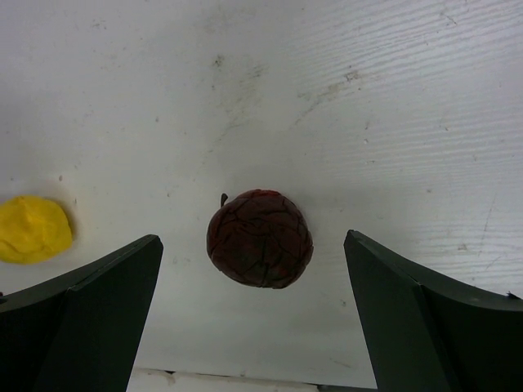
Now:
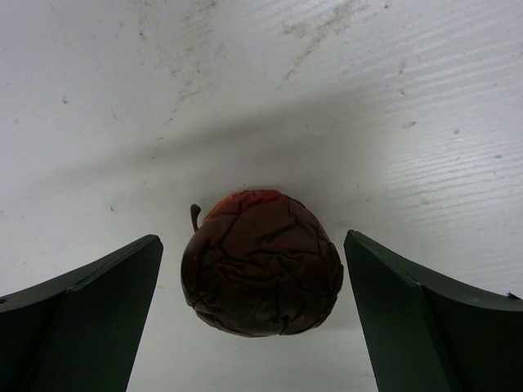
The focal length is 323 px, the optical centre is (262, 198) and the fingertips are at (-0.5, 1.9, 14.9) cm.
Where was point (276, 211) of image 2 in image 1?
[274, 200]
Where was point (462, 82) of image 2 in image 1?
[404, 139]
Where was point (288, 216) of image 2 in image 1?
[281, 205]
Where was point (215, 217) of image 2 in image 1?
[235, 199]
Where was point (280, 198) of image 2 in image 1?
[279, 195]
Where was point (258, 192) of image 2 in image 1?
[266, 190]
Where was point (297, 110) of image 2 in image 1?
[300, 144]
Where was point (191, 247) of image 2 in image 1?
[217, 213]
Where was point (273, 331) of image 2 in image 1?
[258, 274]
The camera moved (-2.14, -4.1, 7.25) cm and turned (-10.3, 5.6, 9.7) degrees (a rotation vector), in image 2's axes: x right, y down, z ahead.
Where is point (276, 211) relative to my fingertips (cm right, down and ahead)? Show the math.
Match in image 1: (274, 200)
Lens distortion: small
Without the rotation = (274, 200) rotated by (10.3, -5.6, -9.7) degrees = (238, 142)
Shift in y = 142 - 211 = -69 px
Pixels from centre = 142 - 198 = -56 px
Depth = (focal length * move down - pixels from centre * move ahead) / shift = (323 * (-4.1) - (-56) * 7.25) / (-69) = (-1324.3 - (-406)) / (-69) = -918.3 / (-69) = 13.3 cm
Right of the camera = (x - centre x) * depth / focal length = (276 - 262) * 13.3 / 323 = 0.6 cm
Down from the camera = (y - centre y) * depth / focal length = (211 - 198) * 13.3 / 323 = 0.5 cm
Offset = (right, down, depth) - fingertips = (0.6, 0.5, 13.3) - (-0.5, 1.9, 14.9) = (1.1, -1.4, -1.6) cm
Would closing now pinch that exact spot? no
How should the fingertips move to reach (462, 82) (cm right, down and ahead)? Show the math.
Match in image 1: (404, 139)
Lens distortion: small
Without the rotation = (404, 139) rotated by (10.3, -5.6, -9.7) degrees = (358, 58)
Shift in x = 358 - 462 = -104 px
Pixels from centre = 358 - 262 = 96 px
Depth = (focal length * move right - pixels from centre * move ahead) / shift = (323 * (-2.14) - 96 * 7.25) / (-104) = (-691.22 - 696) / (-104) = -1387.22 / (-104) = 13.3 cm
Right of the camera = (x - centre x) * depth / focal length = (462 - 262) * 13.3 / 323 = 8.2 cm
Down from the camera = (y - centre y) * depth / focal length = (82 - 198) * 13.3 / 323 = -4.8 cm
Offset = (right, down, depth) - fingertips = (8.2, -4.8, 13.3) - (-0.5, 1.9, 14.9) = (8.7, -6.7, -1.6) cm
Would closing now pinch that exact spot? no
